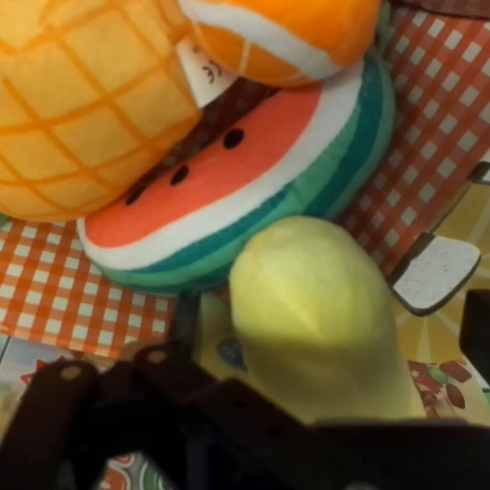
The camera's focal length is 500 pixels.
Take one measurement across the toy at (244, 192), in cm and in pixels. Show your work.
True size ≈ 11.6 cm
Opposite edges: (109, 277), (393, 100)
Size in pixels = √((393 - 109)² + (277 - 100)²) = 335 px
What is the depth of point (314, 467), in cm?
7.5
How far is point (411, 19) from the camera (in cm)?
18.7
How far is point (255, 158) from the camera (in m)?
0.154
